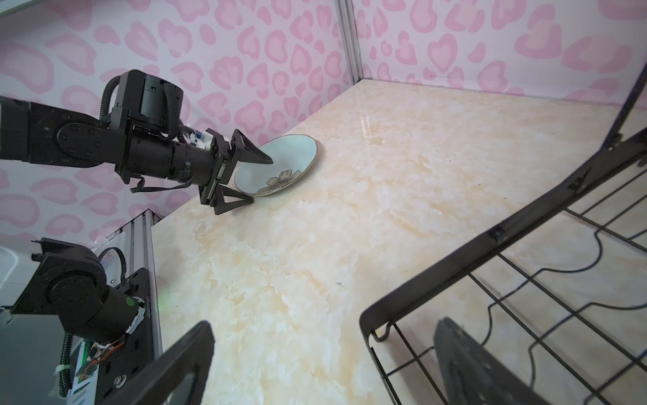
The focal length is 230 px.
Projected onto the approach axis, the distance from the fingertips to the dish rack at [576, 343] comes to five centimetres.
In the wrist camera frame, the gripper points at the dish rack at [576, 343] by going down.
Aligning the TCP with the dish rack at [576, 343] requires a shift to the right.
